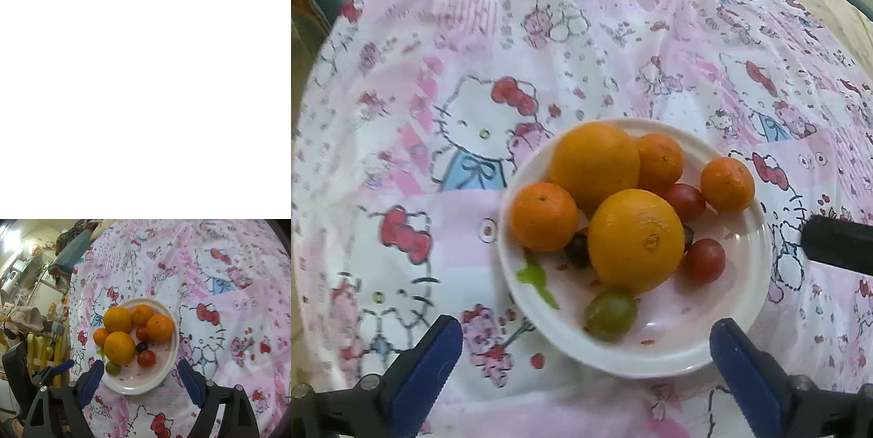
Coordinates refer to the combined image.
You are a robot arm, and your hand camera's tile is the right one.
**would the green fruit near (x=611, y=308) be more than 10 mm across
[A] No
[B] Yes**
B

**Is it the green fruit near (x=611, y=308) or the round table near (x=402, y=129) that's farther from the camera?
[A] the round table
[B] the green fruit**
A

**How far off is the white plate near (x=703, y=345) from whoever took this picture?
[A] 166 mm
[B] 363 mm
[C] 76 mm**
A

